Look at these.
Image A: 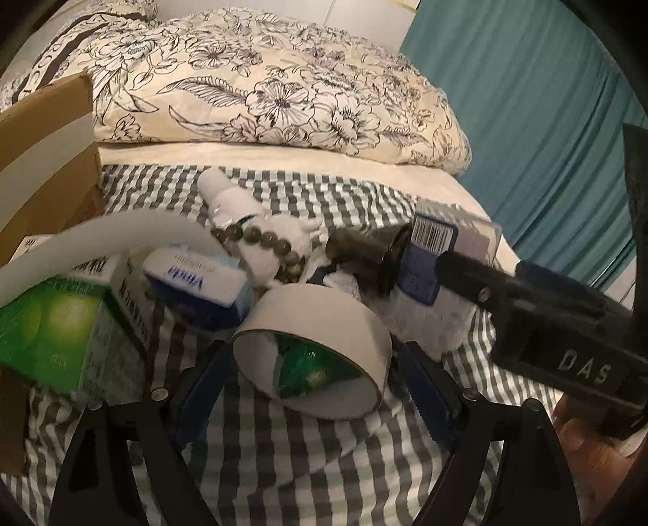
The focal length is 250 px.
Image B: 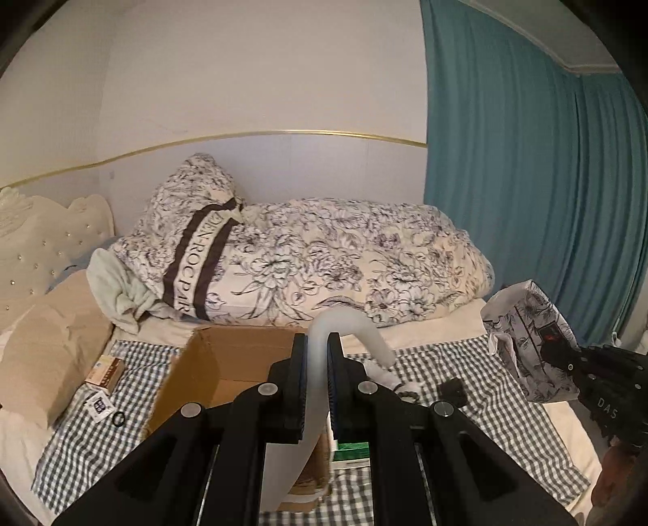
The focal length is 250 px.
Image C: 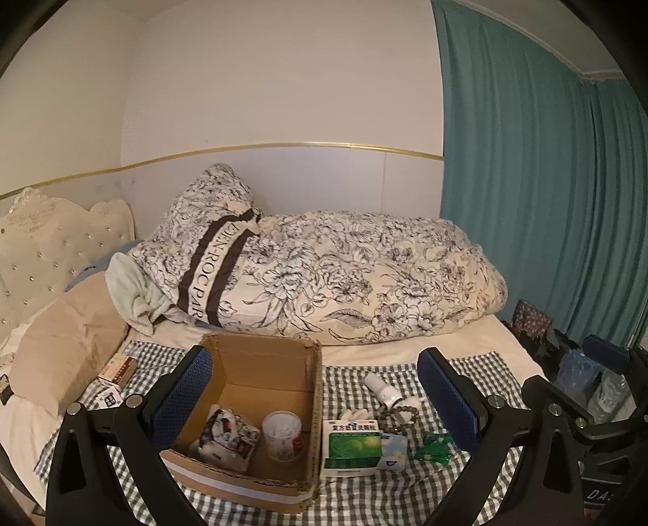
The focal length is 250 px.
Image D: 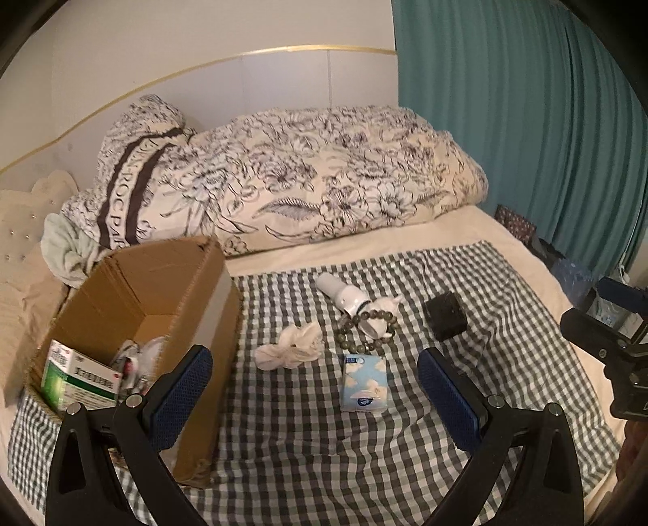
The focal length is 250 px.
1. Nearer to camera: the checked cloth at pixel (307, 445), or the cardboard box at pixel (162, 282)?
checked cloth
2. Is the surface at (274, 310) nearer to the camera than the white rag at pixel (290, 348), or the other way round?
white rag at pixel (290, 348)
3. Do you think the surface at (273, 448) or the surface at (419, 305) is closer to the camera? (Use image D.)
surface at (273, 448)
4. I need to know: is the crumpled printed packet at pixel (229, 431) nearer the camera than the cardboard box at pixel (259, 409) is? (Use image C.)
Yes.
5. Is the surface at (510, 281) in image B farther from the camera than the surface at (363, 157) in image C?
Yes.
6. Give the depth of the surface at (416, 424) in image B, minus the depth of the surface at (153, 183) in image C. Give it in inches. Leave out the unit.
-48.3
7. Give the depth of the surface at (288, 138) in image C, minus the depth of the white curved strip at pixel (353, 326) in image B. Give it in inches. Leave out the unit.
40.4
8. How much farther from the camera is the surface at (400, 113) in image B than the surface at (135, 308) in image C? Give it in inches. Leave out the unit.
17.1
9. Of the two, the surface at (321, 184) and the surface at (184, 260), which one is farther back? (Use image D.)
surface at (321, 184)
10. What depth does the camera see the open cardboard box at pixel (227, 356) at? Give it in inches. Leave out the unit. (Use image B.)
18.0
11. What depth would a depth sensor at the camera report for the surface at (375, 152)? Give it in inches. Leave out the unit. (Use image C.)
44.9
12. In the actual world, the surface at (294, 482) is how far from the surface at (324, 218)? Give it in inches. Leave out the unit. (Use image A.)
10.2
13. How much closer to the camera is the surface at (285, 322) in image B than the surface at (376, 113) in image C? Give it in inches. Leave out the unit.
17.8
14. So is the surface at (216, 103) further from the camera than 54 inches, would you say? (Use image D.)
No.
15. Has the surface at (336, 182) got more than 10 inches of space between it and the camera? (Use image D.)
Yes.
